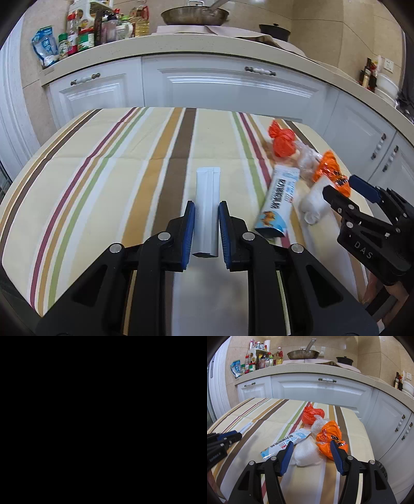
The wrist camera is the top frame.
Comparing the point at x=297, y=64 with the slim white sachet seen at x=207, y=201, the object at greater depth is the point at x=297, y=64.
The difference in camera distance, the point at x=264, y=90 minus the point at x=313, y=166, is 12.2 inches.
The camera sees the point at x=192, y=158 at a depth of 10.1 inches.
From the look of it, the point at x=321, y=252 is 5.4 inches from the camera.
From the lens, the point at x=135, y=132 is about 12.1 inches away.
The picture puts the point at x=94, y=218 at a depth of 6.1 inches.
The slim white sachet seen at x=207, y=201 lies at a distance from the point at x=297, y=64 of about 24.4 inches.
